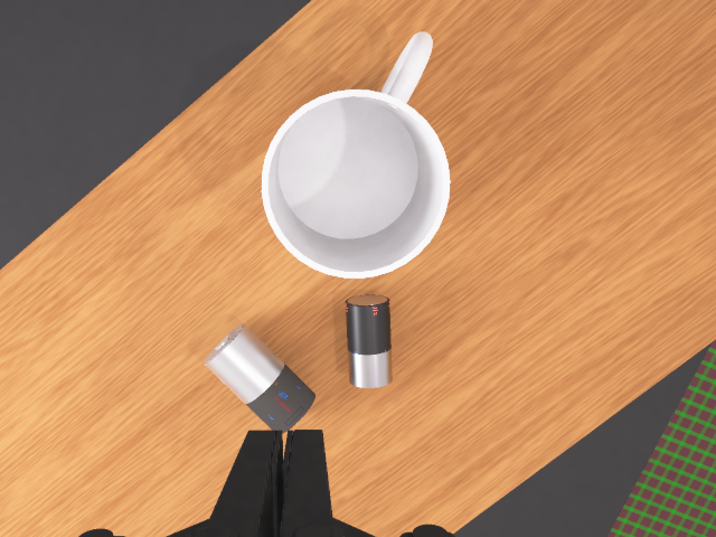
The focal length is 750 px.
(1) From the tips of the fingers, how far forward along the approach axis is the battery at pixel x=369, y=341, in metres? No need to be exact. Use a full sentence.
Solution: The forward distance from the fingertips along the gripper's pointing direction to the battery at pixel x=369, y=341 is 0.29 m.
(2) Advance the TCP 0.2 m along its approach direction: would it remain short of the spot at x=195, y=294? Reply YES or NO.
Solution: YES
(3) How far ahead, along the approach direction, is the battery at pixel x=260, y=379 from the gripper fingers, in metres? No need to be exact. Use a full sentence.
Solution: Along the gripper's pointing direction, the battery at pixel x=260, y=379 lies ahead of the fingertips by 0.28 m.
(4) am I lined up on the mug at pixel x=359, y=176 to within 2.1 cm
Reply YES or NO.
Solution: NO
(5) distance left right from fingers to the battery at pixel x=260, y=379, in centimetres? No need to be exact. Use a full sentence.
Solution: Centering the tool tip on the battery at pixel x=260, y=379 calls for a sideways translation of 3 cm to the left.
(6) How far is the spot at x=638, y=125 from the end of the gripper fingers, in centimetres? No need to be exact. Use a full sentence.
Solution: The gap between the jaw tips and the spot at x=638, y=125 is about 37 cm.
